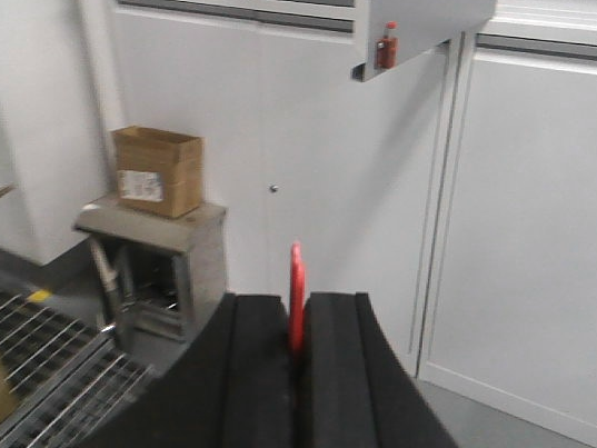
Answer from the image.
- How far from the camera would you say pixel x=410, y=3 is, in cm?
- Around 66.2 centimeters.
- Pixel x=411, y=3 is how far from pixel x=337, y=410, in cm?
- Around 66.8 centimeters.
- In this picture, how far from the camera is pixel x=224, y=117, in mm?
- Around 1301 millimeters.
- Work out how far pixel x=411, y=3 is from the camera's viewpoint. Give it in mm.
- Around 664 millimeters.
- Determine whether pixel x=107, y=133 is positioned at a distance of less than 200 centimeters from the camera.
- Yes.
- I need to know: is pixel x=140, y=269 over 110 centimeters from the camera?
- Yes.
